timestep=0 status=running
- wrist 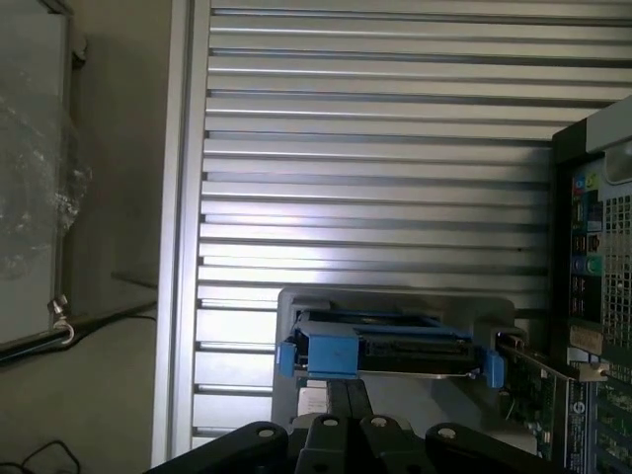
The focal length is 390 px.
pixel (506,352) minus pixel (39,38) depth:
-91 centimetres
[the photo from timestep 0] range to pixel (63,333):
43 centimetres
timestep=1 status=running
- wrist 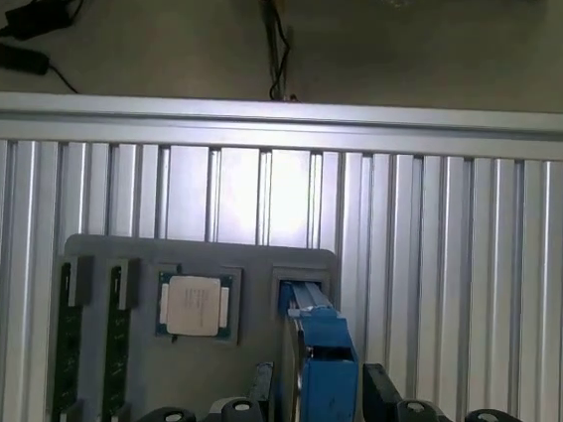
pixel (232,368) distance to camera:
29 centimetres
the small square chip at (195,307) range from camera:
28 centimetres
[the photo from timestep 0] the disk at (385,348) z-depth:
21 centimetres
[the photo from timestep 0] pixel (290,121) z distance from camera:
37 centimetres
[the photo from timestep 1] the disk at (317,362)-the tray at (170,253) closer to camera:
the disk
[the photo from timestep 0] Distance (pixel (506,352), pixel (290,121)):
28 centimetres
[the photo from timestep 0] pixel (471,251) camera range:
36 centimetres
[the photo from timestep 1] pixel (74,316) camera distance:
28 centimetres
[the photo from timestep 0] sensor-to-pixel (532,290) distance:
36 centimetres
